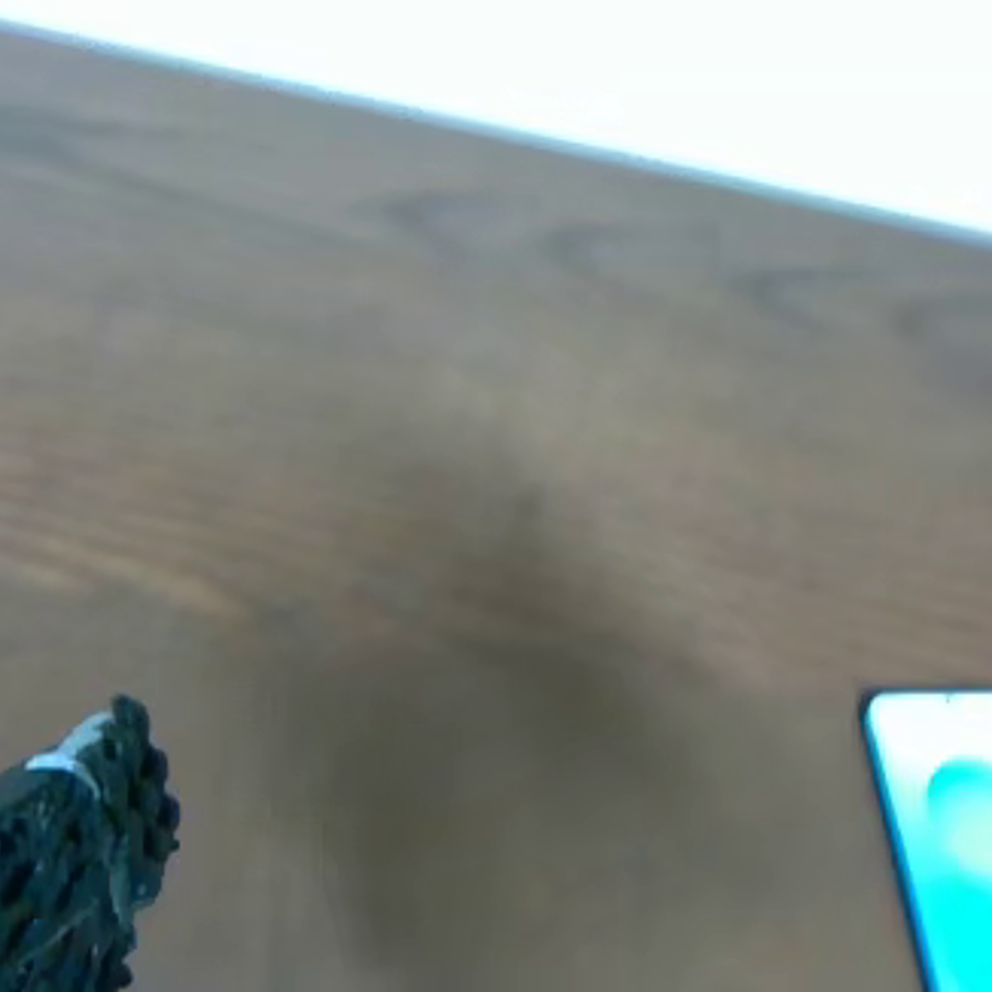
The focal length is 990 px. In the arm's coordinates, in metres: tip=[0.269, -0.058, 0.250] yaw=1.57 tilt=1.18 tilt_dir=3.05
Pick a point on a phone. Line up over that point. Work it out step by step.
Phone: at (972, 804)
Spot straight below the gripper: below the picture
Error right in the picture ≈ 0.195 m
Error up in the picture ≈ 0.108 m
Picture right, in the arm's axes = (cos(yaw), sin(yaw)) = (cos(1.57), sin(1.57)) = (0.001, 1.000)
Picture up, in the arm's axes = (-sin(yaw), cos(yaw)) = (-1.000, 0.001)
Move = error right * picture right + error up * picture up = 0.195 * (0.001, 1.000) + 0.108 * (-1.000, 0.001) = (-0.108, 0.195) m
Goal = tip + move = (0.269, -0.058) + (-0.108, 0.195) = (0.161, 0.137) m
Length of the move = sqrt((-0.108)^2 + 0.195^2) = 0.223 m
Already lined up (within 0.02 m)? 0.223 >= 0.02, so no
